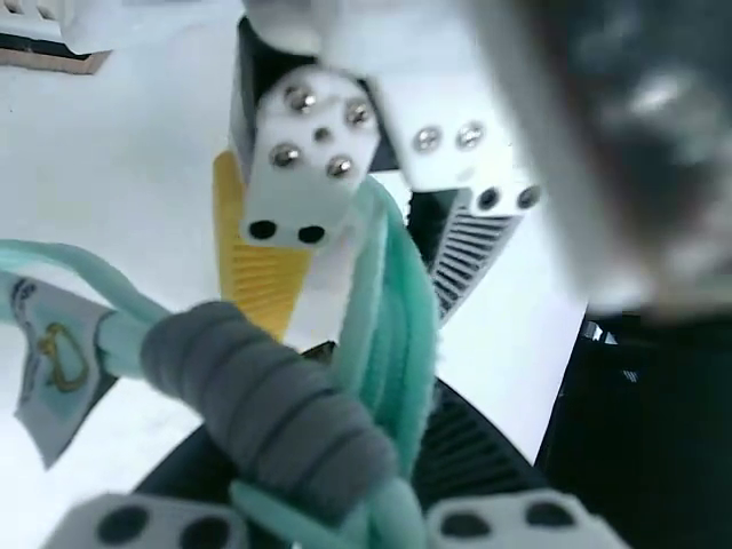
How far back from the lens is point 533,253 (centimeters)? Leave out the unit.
50.0
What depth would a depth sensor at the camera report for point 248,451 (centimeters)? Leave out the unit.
8.2
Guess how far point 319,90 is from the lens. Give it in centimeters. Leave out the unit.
9.3
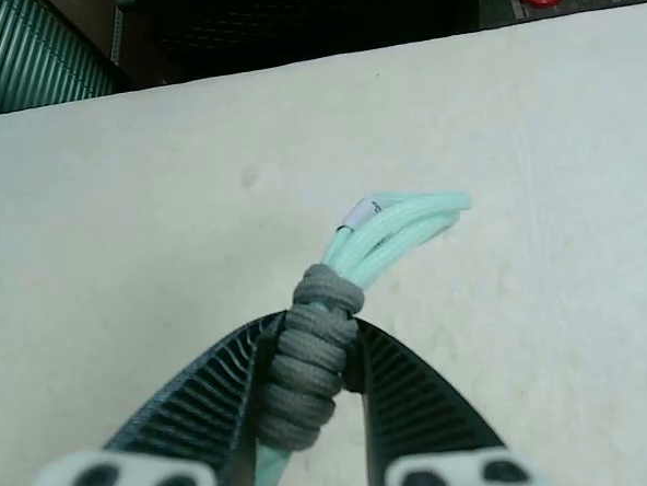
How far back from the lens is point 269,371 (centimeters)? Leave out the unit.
12.1
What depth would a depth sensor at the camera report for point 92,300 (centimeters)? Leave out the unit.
34.9
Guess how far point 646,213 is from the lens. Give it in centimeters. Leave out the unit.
29.8
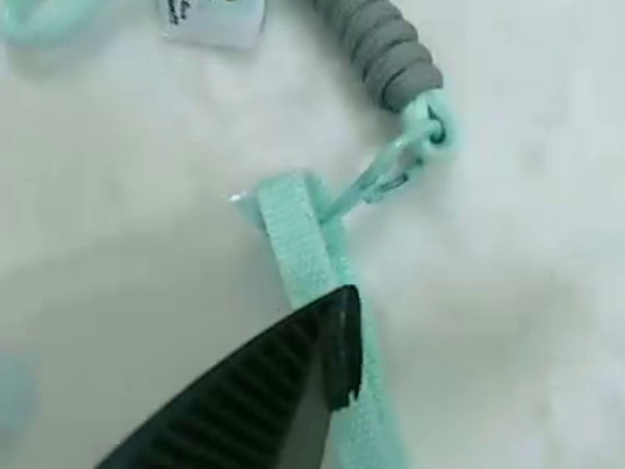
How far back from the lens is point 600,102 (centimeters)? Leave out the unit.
16.4
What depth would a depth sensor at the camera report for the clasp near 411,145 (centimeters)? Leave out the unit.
16.8
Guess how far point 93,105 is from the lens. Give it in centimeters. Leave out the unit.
19.9
